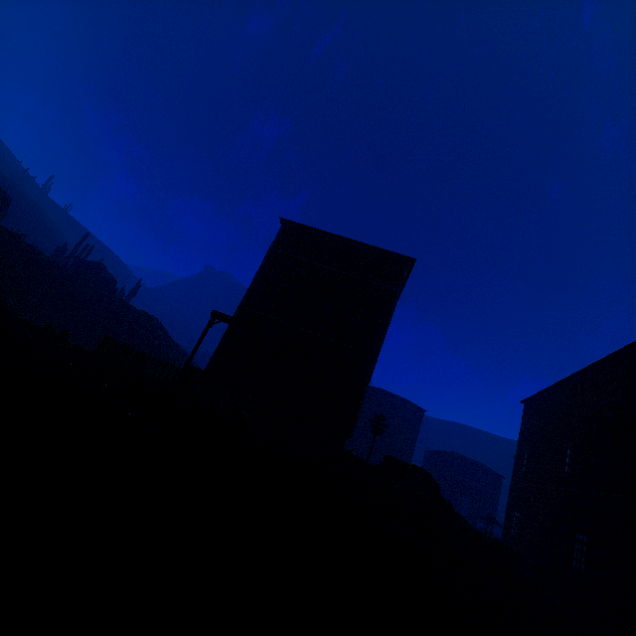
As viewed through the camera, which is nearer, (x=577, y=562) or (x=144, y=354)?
(x=144, y=354)

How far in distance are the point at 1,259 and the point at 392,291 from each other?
1003 inches

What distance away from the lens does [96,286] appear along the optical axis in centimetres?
3122

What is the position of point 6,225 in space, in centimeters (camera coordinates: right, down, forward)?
(-4366, -1302, 4456)

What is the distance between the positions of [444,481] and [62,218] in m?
94.1

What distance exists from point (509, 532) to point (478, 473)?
911 inches

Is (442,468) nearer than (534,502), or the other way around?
(534,502)

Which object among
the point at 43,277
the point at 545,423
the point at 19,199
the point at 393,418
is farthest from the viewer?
the point at 19,199

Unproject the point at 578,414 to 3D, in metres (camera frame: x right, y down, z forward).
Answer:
(13.59, 5.05, 16.56)

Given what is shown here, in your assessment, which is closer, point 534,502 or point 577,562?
point 577,562

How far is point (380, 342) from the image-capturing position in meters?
16.5

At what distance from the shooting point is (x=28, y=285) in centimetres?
2220

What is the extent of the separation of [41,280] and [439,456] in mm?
46579

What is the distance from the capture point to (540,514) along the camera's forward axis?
1753 centimetres

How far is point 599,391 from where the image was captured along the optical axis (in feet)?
50.2

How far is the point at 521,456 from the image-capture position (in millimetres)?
22594

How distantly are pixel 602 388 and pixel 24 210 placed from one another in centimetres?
7023

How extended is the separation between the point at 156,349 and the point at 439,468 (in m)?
37.4

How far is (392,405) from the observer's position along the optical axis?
1665 inches

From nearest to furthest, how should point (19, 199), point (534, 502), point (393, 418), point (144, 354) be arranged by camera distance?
point (144, 354)
point (534, 502)
point (393, 418)
point (19, 199)

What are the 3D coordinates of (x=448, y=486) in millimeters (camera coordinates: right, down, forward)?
(16874, 21750, 41062)

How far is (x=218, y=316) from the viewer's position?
15289mm

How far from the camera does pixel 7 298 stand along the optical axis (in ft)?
66.2
